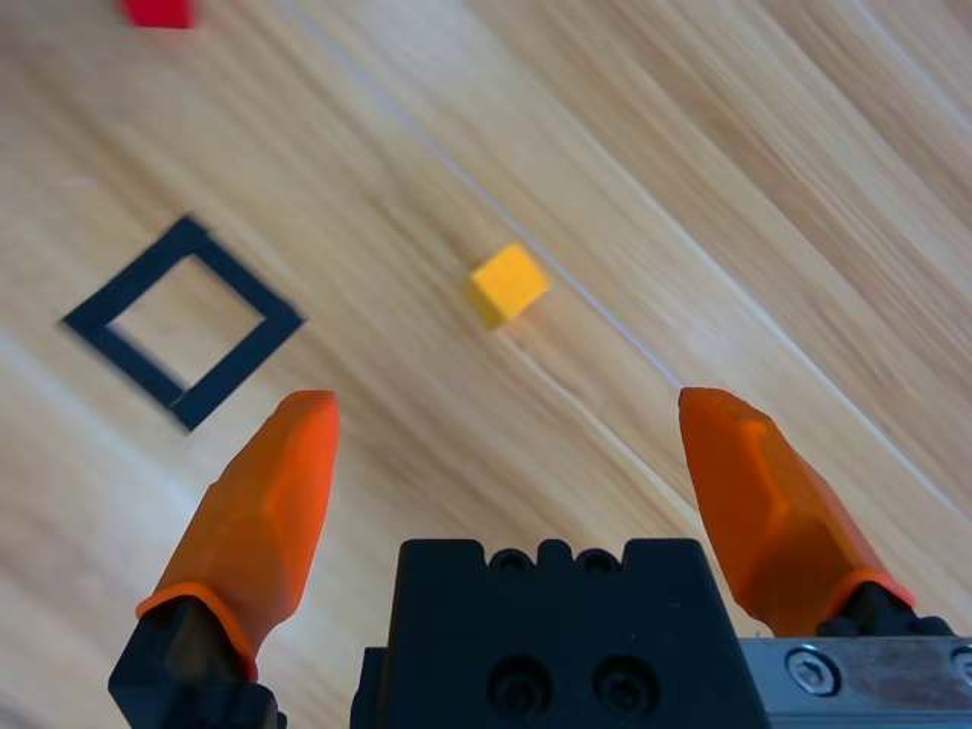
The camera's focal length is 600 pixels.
Query: If you could just squeeze the yellow cube at (x=508, y=281) through an opening, would the black tape square make it through that same opening?
Result: no
Query: Does hugging the right side of the frame give more or less clearance from the black tape square than hugging the left side?
Result: more
Query: If the black tape square were slid straight up to the top edge of the photo, would it still be in the left half?
Result: yes
Query: If the yellow cube at (x=508, y=281) and the black tape square were each packed in a box cut exactly to size, which box would the black tape square go into, the smaller box or the bigger box?
Result: the bigger box
